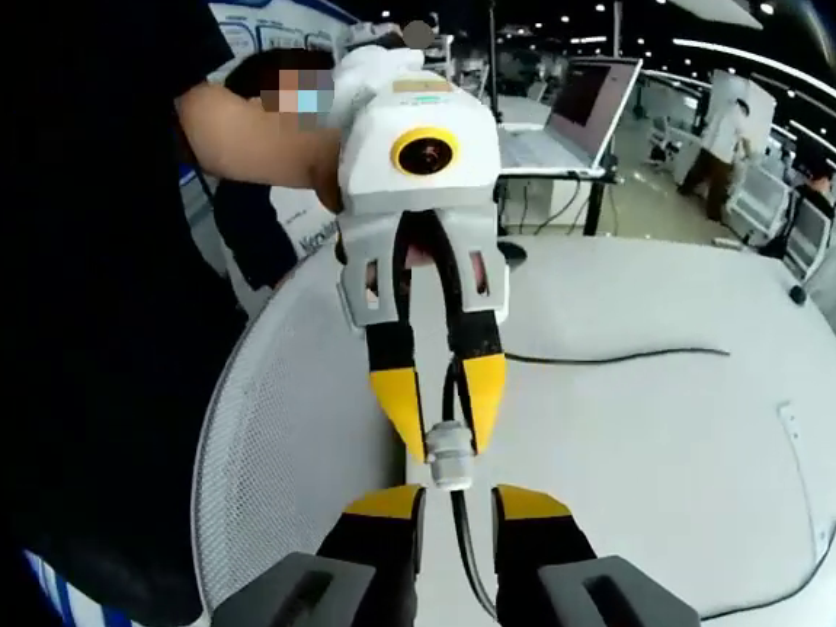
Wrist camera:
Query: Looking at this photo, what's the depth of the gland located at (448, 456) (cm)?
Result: about 13 cm
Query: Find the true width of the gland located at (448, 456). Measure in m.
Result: about 0.02 m
